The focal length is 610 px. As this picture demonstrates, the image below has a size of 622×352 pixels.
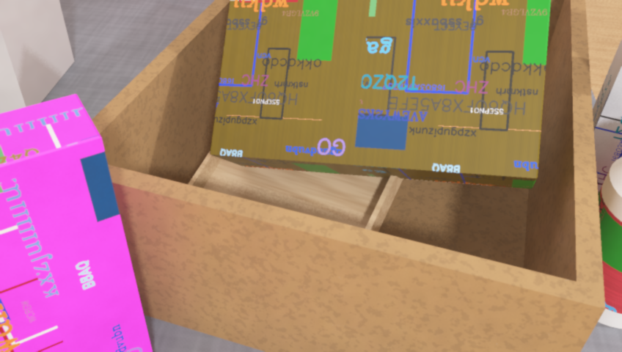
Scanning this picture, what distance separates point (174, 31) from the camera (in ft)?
2.338

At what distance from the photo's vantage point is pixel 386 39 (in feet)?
1.250

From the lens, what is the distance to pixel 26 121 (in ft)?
0.878

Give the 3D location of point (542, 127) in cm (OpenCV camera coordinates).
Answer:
(20.0, -4.2, 52.4)

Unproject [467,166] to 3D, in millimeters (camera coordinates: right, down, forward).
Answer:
(92, -6, 356)

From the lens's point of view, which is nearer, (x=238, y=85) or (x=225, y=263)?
(x=225, y=263)

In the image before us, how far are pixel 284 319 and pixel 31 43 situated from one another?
378 millimetres

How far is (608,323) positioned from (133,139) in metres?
0.347

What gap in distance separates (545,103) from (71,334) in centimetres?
42.8

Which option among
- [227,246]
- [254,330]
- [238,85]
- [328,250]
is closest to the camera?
[328,250]

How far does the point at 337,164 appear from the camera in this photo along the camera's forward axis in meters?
0.384

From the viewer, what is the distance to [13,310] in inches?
11.51

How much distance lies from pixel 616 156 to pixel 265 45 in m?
0.268

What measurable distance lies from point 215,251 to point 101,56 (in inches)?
15.98

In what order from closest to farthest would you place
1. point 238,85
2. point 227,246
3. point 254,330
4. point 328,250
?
point 328,250, point 227,246, point 254,330, point 238,85

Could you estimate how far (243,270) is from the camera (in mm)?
346

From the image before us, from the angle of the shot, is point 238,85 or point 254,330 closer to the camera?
point 254,330

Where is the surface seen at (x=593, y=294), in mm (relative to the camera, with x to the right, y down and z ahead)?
(133, 56, 286)

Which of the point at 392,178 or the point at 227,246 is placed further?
the point at 392,178

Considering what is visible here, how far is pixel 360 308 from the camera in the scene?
1.099 ft

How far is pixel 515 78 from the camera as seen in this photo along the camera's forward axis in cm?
35.5

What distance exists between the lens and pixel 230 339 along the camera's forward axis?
397mm

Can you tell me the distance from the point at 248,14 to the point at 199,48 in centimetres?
7.5
